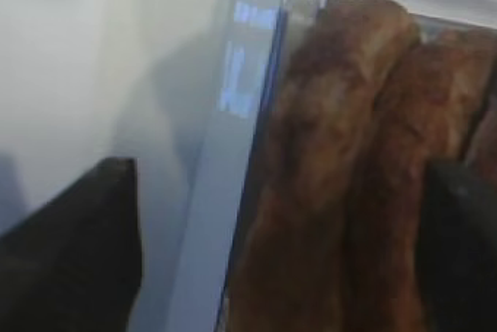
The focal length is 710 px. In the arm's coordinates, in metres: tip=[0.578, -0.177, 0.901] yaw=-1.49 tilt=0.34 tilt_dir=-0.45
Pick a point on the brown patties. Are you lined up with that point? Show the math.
Brown patties: at (398, 177)
Spot straight below the gripper: (282, 211)
Offset right in the image ~ 0.024 m
Offset up in the image ~ 0.002 m
Image right, in the arm's axes = (cos(yaw), sin(yaw)) = (cos(-1.49), sin(-1.49)) = (0.081, -0.997)
Image up, in the arm's axes = (-sin(yaw), cos(yaw)) = (0.997, 0.081)
Move = offset right * image right + offset up * image up = 0.024 * (0.081, -0.997) + 0.002 * (0.997, 0.081) = (0.004, -0.024) m
Target = tip + move = (0.578, -0.177) + (0.004, -0.024) = (0.582, -0.201) m
Length of the move = sqrt(0.004**2 + (-0.024)**2) = 0.024 m
Lined up (within 0.02 m)? 0.024 >= 0.02, so no
